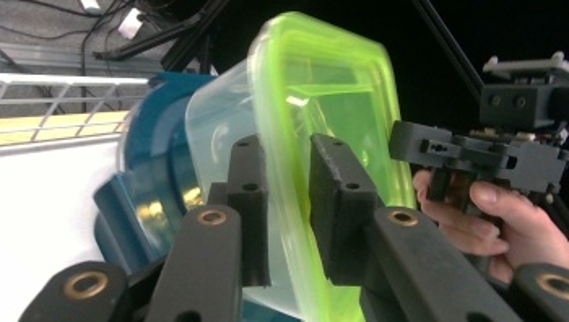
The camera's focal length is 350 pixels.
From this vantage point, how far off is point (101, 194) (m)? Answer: Around 0.135 metres.
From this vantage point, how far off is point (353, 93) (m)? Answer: Around 0.197 metres.
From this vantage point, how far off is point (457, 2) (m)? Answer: Around 1.046 metres.
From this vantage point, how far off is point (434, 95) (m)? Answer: Around 1.129 metres.
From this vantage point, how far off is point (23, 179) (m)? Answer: Around 0.167 metres.
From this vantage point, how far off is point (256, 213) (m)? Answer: Around 0.084 metres.
